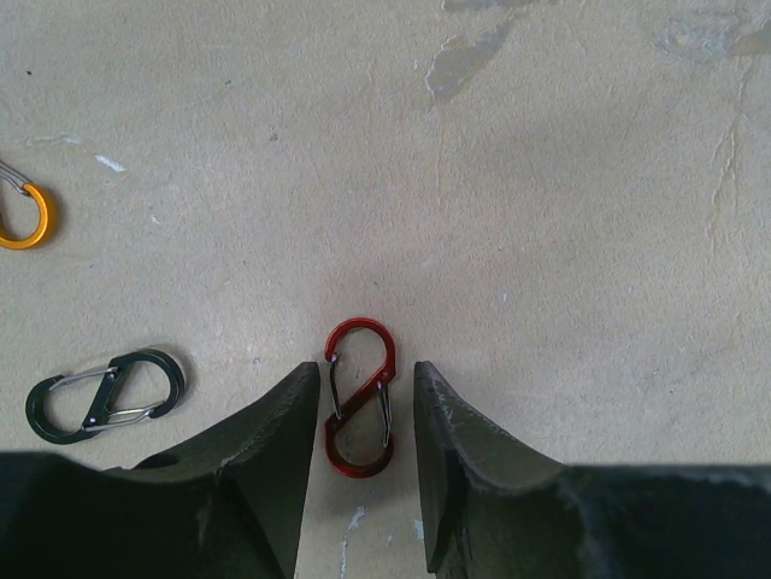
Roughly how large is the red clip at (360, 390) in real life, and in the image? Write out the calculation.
Actual span ≈ 5.2 cm
Edges: (360, 319), (360, 478)
Apparent span = 478 - 319 = 159 px
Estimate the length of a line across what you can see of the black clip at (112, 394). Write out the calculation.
Actual span ≈ 5.2 cm
Edges: (27, 420), (182, 374)
Apparent span = √((182 - 27)² + (420 - 374)²) = 162 px
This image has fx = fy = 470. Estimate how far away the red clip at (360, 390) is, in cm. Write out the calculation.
Depth = focal length × actual span / apparent span = 470 × 5.2 / 159 = 15.4 cm
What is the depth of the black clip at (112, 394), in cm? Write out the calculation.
Depth = focal length × actual span / apparent span = 470 × 5.2 / 162 = 15.1 cm
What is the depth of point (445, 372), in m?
0.153
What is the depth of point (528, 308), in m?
0.152
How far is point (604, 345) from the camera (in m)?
0.153
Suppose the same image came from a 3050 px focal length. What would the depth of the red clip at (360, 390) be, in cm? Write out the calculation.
Depth = focal length × actual span / apparent span = 3050 × 5.2 / 159 = 99.7 cm
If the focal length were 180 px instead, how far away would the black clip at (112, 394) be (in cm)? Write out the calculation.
Depth = focal length × actual span / apparent span = 180 × 5.2 / 162 = 5.8 cm
